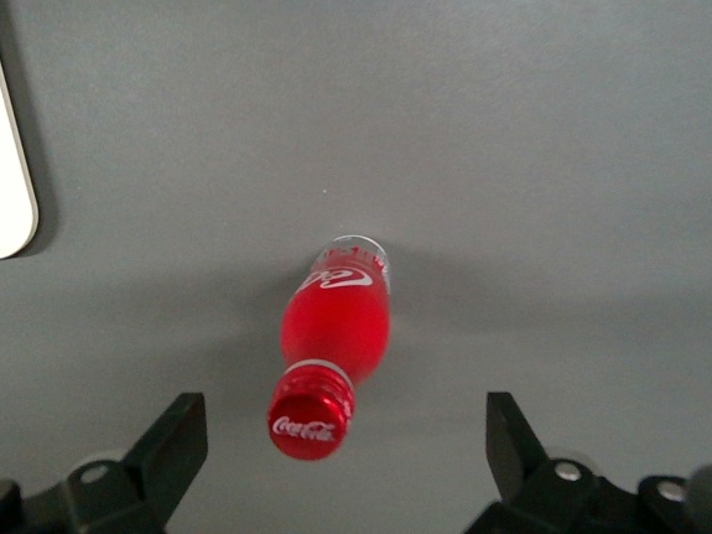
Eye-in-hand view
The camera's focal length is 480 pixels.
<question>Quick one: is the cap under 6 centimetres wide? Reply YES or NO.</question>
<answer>YES.</answer>
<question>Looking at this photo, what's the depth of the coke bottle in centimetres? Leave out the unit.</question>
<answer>20.0</answer>
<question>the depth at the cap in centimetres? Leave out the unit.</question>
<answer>15.0</answer>
